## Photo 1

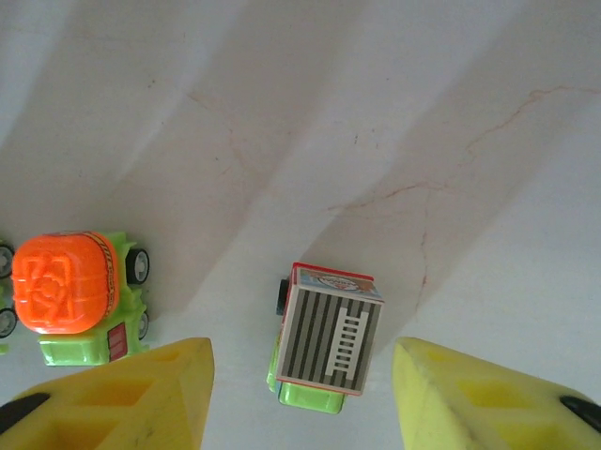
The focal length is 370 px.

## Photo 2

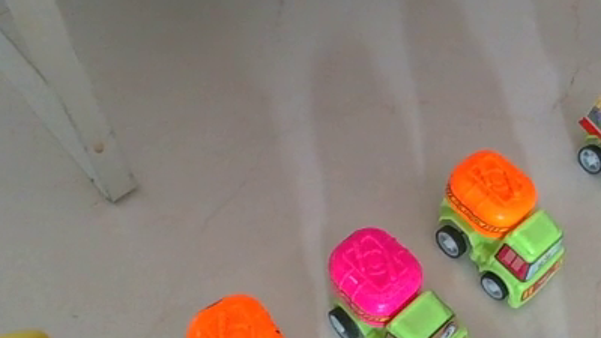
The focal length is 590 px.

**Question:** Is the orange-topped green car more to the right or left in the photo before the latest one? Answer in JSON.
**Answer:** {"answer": "left"}

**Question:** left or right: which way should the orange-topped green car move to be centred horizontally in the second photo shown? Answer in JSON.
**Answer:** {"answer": "left"}

